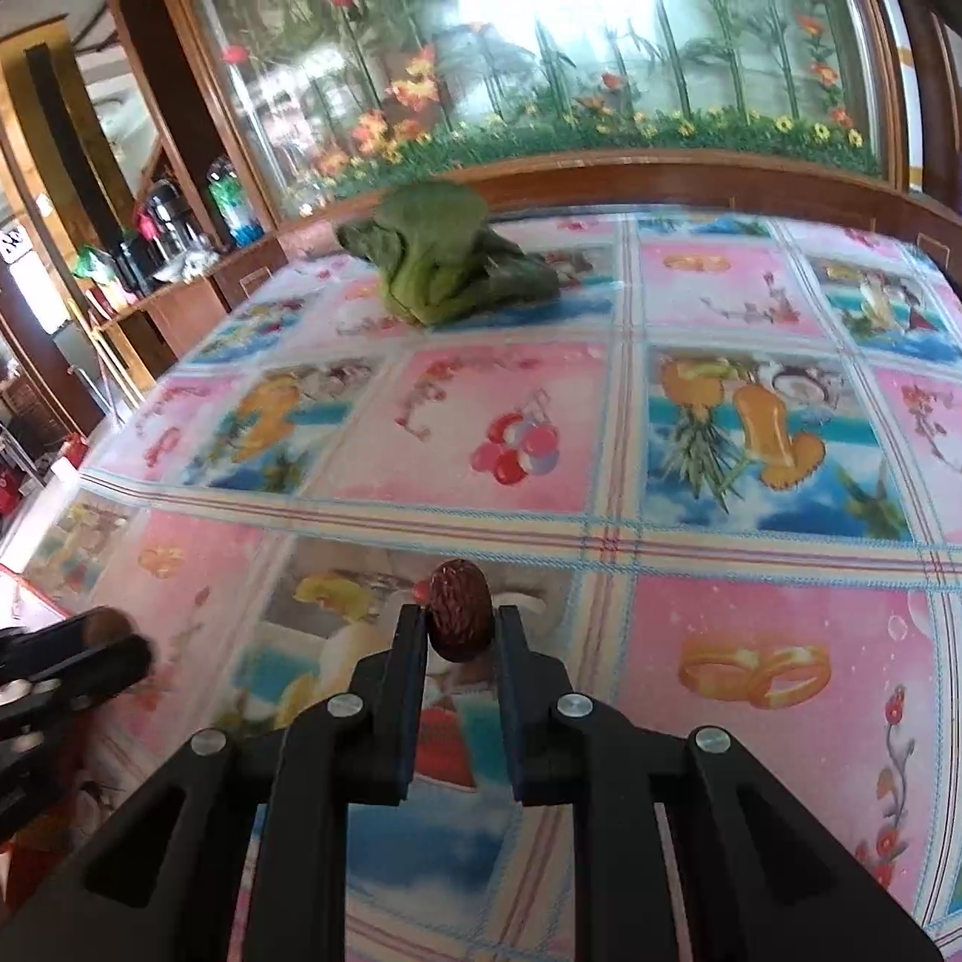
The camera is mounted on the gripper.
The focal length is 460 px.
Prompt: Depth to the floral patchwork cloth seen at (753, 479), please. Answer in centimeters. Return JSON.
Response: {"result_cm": 15.4}

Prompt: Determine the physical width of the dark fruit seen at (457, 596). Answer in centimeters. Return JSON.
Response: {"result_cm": 1.7}

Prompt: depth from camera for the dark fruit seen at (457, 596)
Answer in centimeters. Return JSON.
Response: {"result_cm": 11.6}

